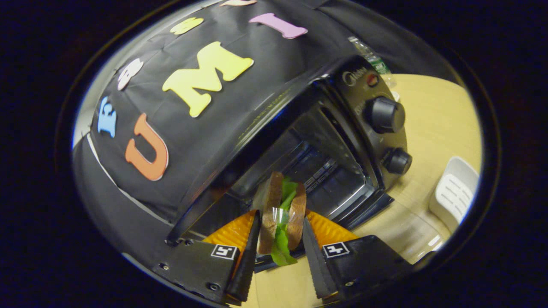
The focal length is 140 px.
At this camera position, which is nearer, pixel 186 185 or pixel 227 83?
pixel 227 83

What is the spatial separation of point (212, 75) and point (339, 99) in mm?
533

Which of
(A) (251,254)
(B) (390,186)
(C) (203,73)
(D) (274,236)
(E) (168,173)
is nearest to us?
(A) (251,254)

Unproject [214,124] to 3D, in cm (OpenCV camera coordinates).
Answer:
(-23.2, -14.1, 47.3)

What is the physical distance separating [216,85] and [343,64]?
507mm

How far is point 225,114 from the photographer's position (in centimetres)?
46.4

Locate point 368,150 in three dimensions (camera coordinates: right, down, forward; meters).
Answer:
(0.086, -0.006, 0.105)

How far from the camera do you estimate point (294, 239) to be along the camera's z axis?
0.10 m

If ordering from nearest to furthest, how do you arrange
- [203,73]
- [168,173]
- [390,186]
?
[390,186], [203,73], [168,173]

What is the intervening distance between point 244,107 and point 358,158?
1.472ft

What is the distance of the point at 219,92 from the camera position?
1.417 ft

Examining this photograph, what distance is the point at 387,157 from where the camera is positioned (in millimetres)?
108

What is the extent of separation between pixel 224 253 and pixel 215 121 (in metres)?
0.51

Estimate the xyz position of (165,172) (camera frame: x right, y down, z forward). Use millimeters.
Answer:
(-529, 84, 496)

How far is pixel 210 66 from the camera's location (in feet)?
1.24

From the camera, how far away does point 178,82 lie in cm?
37.4

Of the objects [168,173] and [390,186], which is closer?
[390,186]

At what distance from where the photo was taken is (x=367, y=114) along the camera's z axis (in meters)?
0.08

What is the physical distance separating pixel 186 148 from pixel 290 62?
579 millimetres

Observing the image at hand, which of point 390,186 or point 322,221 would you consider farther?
point 390,186

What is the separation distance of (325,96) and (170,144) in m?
0.62

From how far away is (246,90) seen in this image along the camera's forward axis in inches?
17.41

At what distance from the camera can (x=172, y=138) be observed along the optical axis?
0.46 metres
